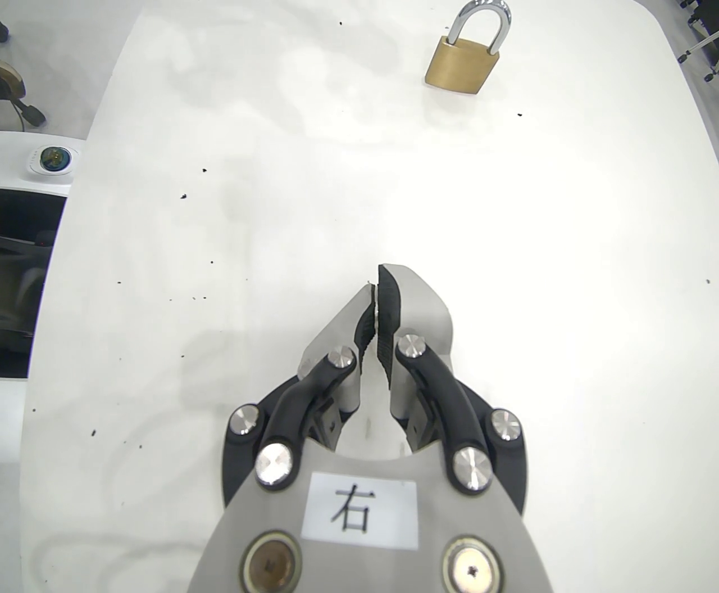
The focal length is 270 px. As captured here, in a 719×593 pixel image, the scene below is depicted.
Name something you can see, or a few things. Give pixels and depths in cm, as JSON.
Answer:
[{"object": "brass padlock", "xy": [463, 55], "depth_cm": 18.4}]

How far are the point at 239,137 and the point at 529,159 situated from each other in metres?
0.211

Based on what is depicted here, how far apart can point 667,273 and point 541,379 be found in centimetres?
15.8

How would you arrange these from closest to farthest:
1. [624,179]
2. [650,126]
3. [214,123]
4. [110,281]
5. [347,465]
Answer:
[347,465]
[110,281]
[214,123]
[624,179]
[650,126]

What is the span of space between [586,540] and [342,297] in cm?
21.3

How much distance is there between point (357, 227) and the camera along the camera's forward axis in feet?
0.550

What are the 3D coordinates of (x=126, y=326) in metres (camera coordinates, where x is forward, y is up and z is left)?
(0.135, -0.026, 0.131)

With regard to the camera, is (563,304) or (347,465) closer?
(347,465)

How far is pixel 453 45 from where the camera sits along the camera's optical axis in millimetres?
181

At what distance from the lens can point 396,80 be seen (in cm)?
20.1

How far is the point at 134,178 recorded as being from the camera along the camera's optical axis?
0.153m

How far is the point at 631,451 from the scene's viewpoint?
0.542 ft

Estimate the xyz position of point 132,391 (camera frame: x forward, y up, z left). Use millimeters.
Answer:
(129, -59, 123)

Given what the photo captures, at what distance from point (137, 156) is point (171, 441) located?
0.168m

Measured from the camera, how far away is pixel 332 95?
0.618 feet

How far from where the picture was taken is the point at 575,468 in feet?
0.509

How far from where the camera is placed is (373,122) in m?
0.189

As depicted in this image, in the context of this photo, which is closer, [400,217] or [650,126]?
[400,217]
